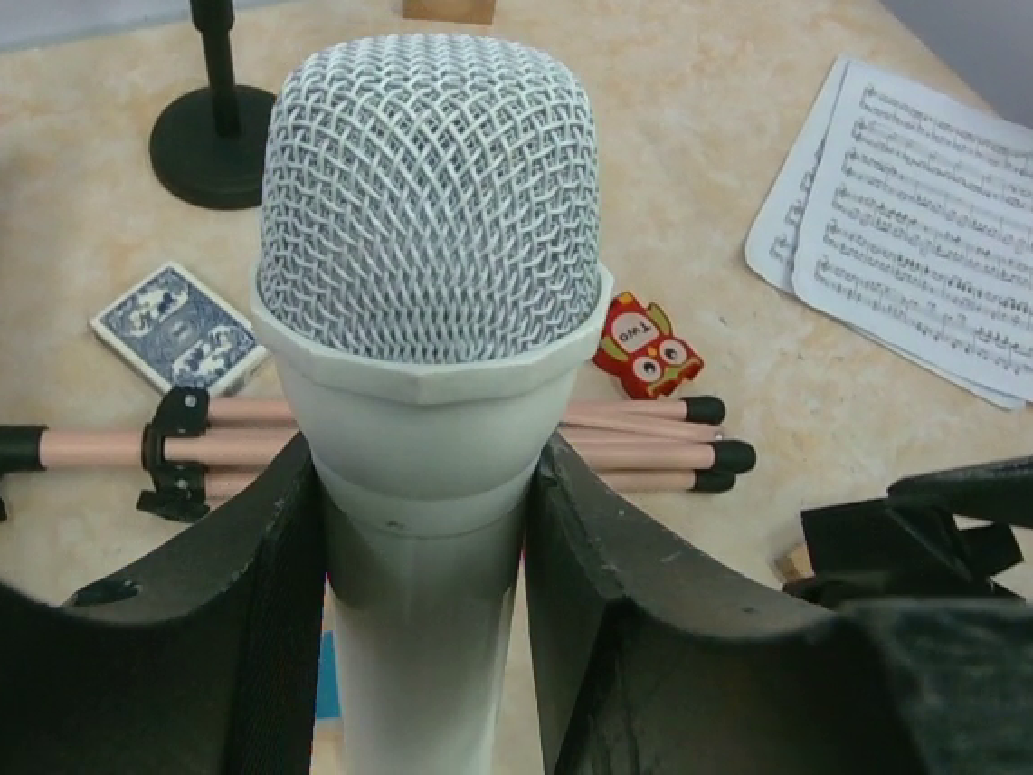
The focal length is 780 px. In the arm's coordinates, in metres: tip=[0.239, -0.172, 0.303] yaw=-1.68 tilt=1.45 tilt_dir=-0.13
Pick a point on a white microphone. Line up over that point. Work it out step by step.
White microphone: at (431, 287)
Where the gripper would land: (430, 442)
Offset right in the picture: about -0.008 m
Offset up in the picture: about -0.014 m (as if seen from straight overhead; perspective puts the point's pixel above the landing spot)
Picture right, in the arm's axes = (cos(yaw), sin(yaw)) = (cos(-1.68), sin(-1.68)) = (-0.109, -0.994)
Picture up, in the arm's axes = (-sin(yaw), cos(yaw)) = (0.994, -0.109)
Move = offset right * picture right + offset up * picture up = -0.008 * (-0.109, -0.994) + (-0.014) * (0.994, -0.109) = (-0.013, 0.009) m
New position = tip + move = (0.239, -0.172) + (-0.013, 0.009) = (0.226, -0.163) m
Distance to move = sqrt((-0.013)^2 + 0.009^2) = 0.016 m
Lined up already (within 0.02 m)? 0.016 < 0.02, so yes
